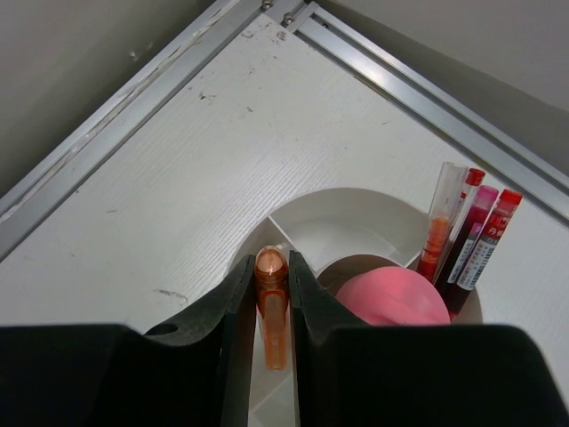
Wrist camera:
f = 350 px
Distance, the point at (323, 124) to the point at (17, 108)? In centimetres, please. A rough figure will do. Digits only.
=> 25
Tell me the distance between the point at (256, 305) and the point at (325, 310). In centimetres, please. A rough figure will do. Digits only.
=> 4
What's the z-distance of the point at (325, 310) from the camera? In centimetres, please. A rough figure will do. Digits only.
=> 9
Seen from the camera, which is farther off, the point at (270, 83) or the point at (256, 305)?
=> point at (270, 83)
